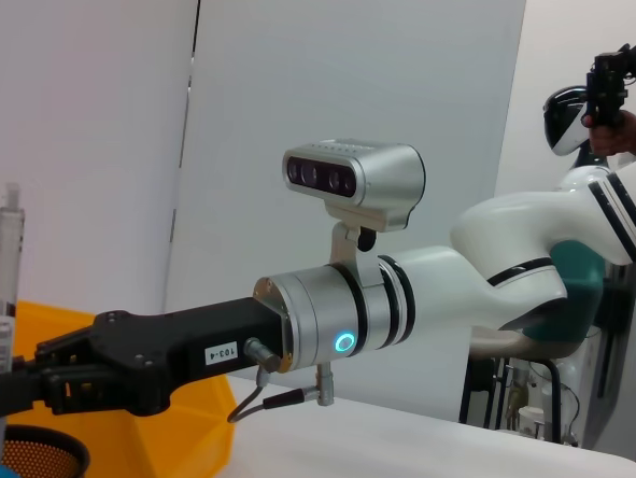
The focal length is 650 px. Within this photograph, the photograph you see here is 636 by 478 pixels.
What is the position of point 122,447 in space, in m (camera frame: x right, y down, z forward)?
(-0.121, 0.129, 0.407)

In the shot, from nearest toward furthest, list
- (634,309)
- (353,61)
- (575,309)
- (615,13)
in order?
(353,61)
(575,309)
(634,309)
(615,13)

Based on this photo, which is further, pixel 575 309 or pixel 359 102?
pixel 575 309

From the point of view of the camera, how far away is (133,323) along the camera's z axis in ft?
1.20

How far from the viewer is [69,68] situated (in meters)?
0.60

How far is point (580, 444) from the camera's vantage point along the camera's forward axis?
197.6cm

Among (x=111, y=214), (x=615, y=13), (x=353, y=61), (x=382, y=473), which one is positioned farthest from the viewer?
(x=615, y=13)

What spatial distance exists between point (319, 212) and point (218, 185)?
0.446 feet

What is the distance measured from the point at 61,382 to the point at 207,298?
1.797 ft

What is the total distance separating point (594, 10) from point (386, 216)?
90.54 inches

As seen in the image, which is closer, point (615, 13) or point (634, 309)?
point (634, 309)

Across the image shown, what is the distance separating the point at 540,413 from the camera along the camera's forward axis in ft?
7.02

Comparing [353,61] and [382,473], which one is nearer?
[382,473]

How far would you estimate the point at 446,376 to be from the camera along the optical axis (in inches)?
32.12

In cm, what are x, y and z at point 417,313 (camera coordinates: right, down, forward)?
(6.6, 5.0, 43.7)

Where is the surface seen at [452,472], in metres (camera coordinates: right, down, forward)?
(0.129, 0.224, 0.633)

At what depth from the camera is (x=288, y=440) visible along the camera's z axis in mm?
658

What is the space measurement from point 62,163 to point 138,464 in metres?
0.32

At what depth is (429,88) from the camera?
0.80 metres

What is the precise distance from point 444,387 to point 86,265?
448 mm

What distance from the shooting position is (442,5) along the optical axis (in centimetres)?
78.7

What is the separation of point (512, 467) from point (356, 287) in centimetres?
35.8

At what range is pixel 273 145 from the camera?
0.83 m
